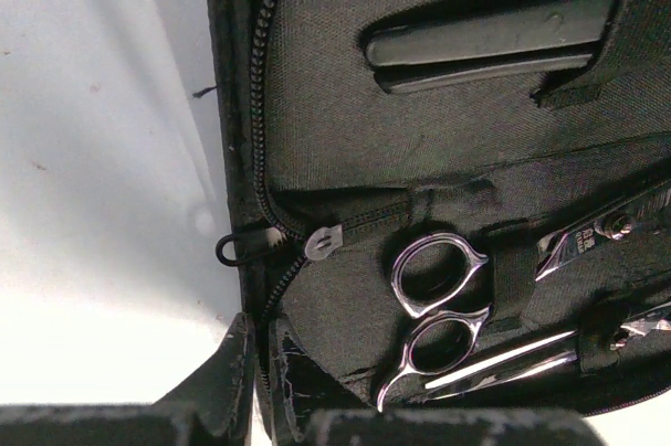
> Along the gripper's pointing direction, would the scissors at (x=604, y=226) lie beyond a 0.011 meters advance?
Yes.
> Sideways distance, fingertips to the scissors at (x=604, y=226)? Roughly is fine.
Right by 0.11 meters.
